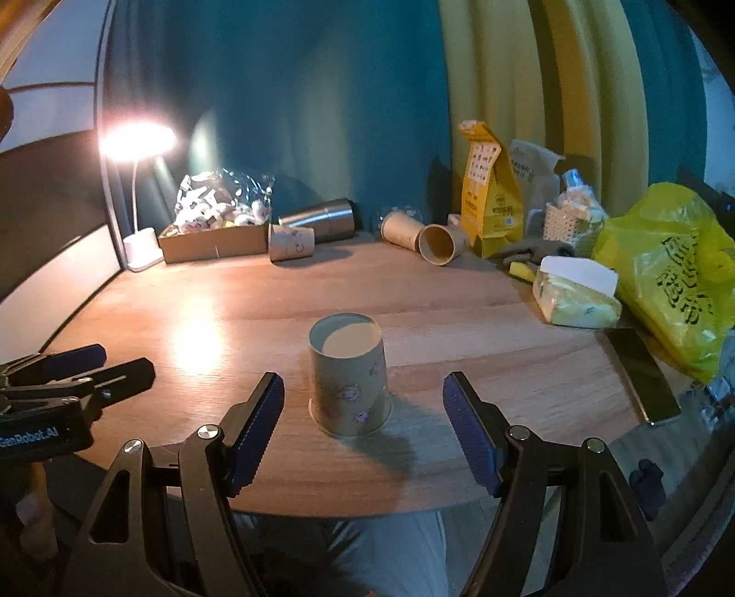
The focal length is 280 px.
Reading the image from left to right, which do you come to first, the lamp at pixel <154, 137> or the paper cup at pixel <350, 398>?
The lamp

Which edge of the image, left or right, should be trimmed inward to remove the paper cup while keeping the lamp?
Right

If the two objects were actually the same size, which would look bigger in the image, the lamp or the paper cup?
The paper cup

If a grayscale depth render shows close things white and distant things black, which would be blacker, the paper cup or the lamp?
The lamp

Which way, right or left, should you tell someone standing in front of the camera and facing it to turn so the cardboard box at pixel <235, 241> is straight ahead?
Right

